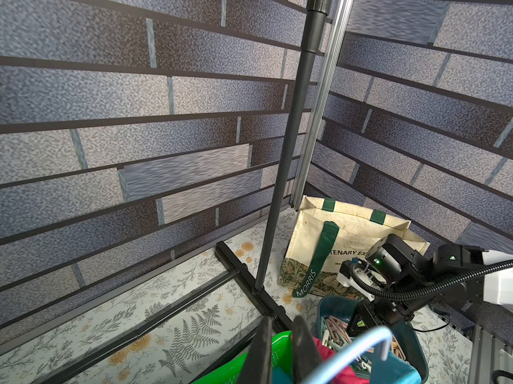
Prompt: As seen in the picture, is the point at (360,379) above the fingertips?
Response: No.

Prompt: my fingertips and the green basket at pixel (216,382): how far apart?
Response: 0.381 m.

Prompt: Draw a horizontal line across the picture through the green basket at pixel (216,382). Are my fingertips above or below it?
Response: Above.

